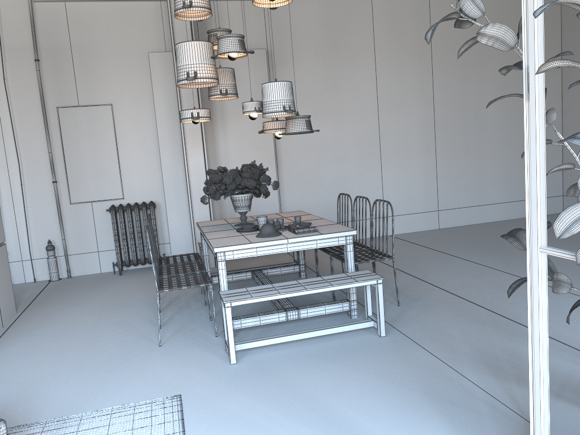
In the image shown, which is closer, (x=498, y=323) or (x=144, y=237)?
(x=498, y=323)

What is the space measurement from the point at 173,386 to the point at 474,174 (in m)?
6.76

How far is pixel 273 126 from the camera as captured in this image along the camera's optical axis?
541 cm

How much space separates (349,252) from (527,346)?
154cm

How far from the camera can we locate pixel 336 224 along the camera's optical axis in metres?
4.74

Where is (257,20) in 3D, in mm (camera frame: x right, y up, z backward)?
(-478, 2899, -7377)

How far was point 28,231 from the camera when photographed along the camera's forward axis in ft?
22.6

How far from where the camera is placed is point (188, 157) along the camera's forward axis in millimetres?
6726

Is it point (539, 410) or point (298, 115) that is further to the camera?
point (298, 115)

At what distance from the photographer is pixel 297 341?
4008mm

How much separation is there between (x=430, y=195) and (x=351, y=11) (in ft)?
10.5

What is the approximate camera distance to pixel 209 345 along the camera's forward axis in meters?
4.08

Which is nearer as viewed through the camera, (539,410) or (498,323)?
(539,410)

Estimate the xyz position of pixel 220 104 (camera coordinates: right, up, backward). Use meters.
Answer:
(-1.00, 1.62, -7.20)

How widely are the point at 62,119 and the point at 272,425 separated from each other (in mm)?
5618

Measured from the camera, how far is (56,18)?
6.71 meters

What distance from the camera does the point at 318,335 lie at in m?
3.95

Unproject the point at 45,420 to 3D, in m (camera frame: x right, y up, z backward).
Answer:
(-1.50, -1.24, -3.07)

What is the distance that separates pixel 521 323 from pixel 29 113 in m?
6.41

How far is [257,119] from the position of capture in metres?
7.36

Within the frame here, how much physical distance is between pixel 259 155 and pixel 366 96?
79.1 inches

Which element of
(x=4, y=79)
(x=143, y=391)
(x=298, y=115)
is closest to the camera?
(x=143, y=391)

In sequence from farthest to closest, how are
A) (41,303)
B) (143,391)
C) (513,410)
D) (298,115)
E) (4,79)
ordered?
(4,79), (41,303), (298,115), (143,391), (513,410)
